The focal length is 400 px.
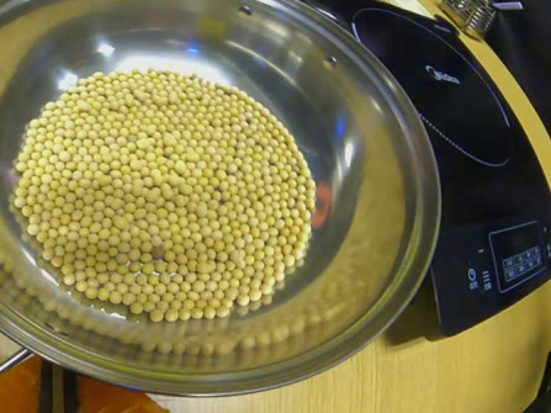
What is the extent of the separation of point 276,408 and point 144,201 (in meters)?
0.150

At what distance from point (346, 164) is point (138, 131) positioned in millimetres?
130

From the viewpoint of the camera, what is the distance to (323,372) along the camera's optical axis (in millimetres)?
219

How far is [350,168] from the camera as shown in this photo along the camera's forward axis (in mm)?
245

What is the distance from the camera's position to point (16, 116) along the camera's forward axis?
0.177 m

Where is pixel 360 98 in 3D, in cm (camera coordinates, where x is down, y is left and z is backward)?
(-7.2, -6.0, -24.2)

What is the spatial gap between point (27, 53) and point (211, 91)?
0.120m

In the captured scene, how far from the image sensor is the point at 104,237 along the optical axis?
0.179m

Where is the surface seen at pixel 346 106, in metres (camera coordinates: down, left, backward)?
(-0.068, -0.051, -0.247)

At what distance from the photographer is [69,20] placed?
191mm

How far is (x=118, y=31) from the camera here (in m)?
0.218

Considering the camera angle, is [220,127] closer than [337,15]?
Yes

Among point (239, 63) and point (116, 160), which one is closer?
point (116, 160)

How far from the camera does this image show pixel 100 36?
0.696ft

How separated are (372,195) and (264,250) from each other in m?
0.073

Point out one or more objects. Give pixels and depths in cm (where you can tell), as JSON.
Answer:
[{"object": "cooktop", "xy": [466, 162]}, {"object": "pot", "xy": [169, 174], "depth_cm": 21.1}]

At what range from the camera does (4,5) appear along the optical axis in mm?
151

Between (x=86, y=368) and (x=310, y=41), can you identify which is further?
(x=310, y=41)
